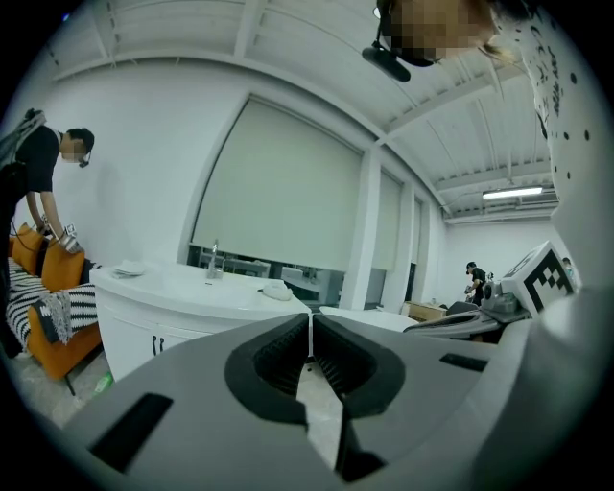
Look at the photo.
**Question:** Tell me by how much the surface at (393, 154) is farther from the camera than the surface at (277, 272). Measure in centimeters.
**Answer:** 51

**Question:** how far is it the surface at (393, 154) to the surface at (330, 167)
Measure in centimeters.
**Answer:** 119

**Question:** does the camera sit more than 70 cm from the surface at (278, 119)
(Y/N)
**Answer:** Y

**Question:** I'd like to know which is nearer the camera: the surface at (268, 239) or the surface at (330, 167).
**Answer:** surface at (268, 239)

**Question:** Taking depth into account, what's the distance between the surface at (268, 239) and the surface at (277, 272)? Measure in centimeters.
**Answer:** 32

